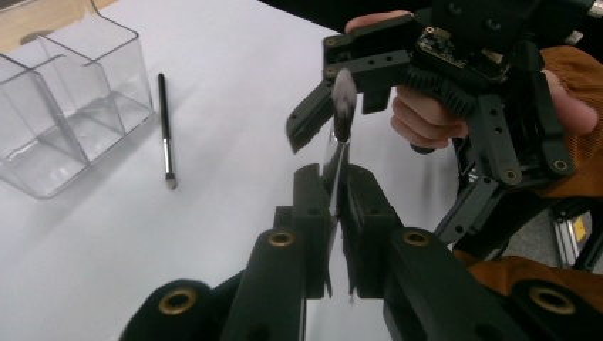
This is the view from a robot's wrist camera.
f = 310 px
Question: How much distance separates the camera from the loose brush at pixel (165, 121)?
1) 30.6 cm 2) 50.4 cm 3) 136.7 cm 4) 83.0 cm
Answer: 1)

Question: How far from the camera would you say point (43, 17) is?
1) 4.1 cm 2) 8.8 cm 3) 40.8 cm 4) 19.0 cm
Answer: 3)

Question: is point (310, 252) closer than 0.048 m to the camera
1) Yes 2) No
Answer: 2)

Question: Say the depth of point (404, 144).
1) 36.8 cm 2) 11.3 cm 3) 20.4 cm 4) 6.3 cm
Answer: 1)

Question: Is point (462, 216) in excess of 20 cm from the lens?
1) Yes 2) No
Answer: 2)

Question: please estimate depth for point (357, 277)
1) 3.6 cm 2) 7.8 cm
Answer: 2)

